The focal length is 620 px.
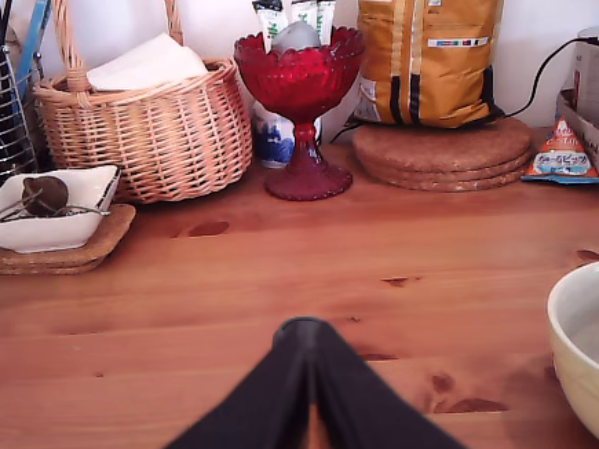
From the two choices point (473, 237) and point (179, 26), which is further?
point (179, 26)

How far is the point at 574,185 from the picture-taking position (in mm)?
619

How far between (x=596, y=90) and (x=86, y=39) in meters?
0.572

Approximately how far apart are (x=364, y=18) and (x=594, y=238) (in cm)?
32.9

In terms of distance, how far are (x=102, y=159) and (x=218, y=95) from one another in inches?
5.07

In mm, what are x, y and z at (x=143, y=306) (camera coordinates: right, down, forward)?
(-120, 63, 483)

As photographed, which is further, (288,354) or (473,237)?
(473,237)

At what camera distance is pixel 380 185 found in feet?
2.156

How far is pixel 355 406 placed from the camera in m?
0.095

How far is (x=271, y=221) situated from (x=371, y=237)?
101mm

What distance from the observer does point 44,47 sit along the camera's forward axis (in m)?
0.731

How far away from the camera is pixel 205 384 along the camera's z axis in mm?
397

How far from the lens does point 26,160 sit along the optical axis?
64.9 centimetres

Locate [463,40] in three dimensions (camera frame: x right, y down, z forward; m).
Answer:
(0.165, -0.186, 0.626)

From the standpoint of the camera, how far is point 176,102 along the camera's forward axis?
1.919ft

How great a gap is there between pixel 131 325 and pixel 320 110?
284 millimetres

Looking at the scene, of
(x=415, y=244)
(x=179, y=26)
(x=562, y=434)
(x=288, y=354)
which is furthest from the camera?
(x=179, y=26)

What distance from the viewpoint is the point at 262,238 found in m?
0.569

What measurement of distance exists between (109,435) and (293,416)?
0.295 meters

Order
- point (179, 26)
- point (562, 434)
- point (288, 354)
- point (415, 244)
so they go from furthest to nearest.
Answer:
point (179, 26), point (415, 244), point (562, 434), point (288, 354)

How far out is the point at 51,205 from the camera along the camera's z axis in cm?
55.2

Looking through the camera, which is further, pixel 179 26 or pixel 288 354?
pixel 179 26

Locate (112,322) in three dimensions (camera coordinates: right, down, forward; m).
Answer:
(-0.140, 0.074, 0.467)
